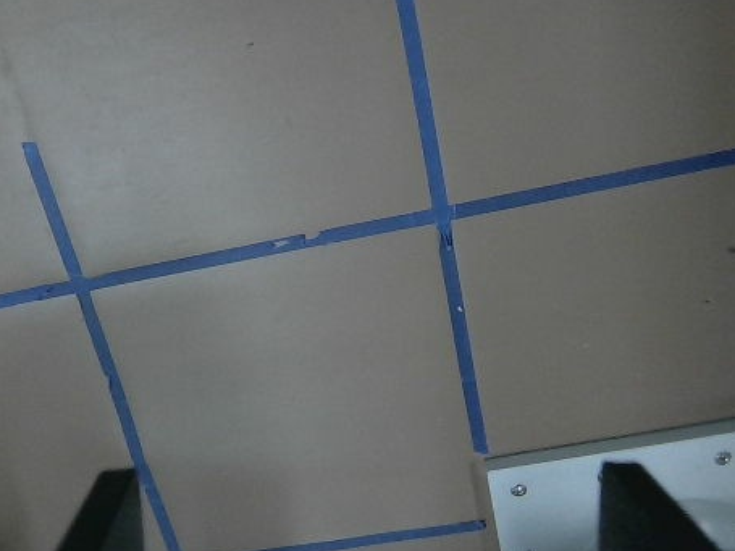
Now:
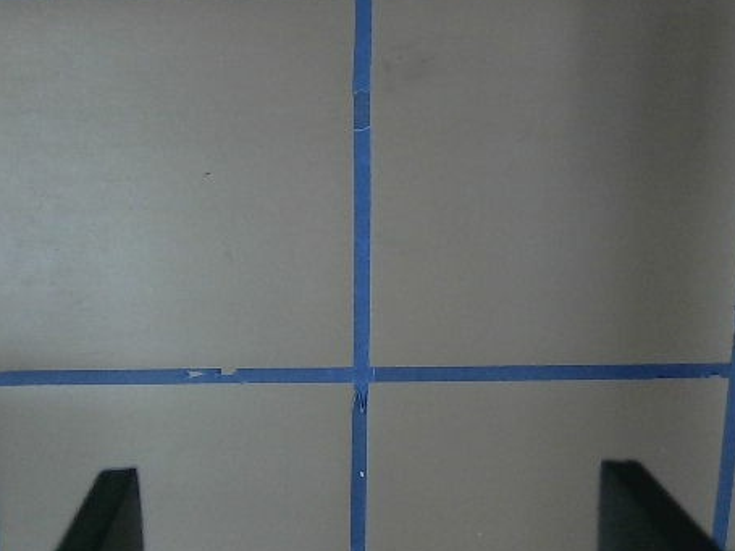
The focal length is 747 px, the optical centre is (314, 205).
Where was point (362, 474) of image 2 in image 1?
[460, 309]
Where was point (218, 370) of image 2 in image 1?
[302, 236]
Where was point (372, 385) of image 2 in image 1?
[454, 222]
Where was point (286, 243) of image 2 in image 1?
[343, 98]
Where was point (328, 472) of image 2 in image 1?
[428, 313]
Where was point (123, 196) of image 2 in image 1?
[174, 84]
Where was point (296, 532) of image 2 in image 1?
[408, 373]
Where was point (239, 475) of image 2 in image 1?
[343, 330]
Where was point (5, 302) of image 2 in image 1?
[89, 210]
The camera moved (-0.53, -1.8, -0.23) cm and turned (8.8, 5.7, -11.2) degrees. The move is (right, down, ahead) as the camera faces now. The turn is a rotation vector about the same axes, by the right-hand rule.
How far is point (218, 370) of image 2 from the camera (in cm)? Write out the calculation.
Match in image 1: (302, 236)
Lens distortion: small
Without the rotation = (302, 236) rotated by (-8.8, -5.7, 11.2) degrees = (209, 342)
Shift in y = 342 - 370 = -28 px
Pixels from centre = 342 - 205 = 137 px
Depth = (focal length * move down - pixels from centre * move ahead) / shift = (747 * (-1.8) - 137 * (-0.23)) / (-28) = (-1344.6 - (-31.51)) / (-28) = -1313.09 / (-28) = 46.9 cm
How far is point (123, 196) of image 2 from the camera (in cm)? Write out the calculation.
Match in image 1: (174, 84)
Lens distortion: small
Without the rotation = (174, 84) rotated by (-8.8, -5.7, 11.2) degrees = (114, 166)
Shift in y = 166 - 196 = -30 px
Pixels from centre = 166 - 205 = -39 px
Depth = (focal length * move down - pixels from centre * move ahead) / shift = (747 * (-1.8) - (-39) * (-0.23)) / (-30) = (-1344.6 - 8.97) / (-30) = -1353.57 / (-30) = 45.1 cm
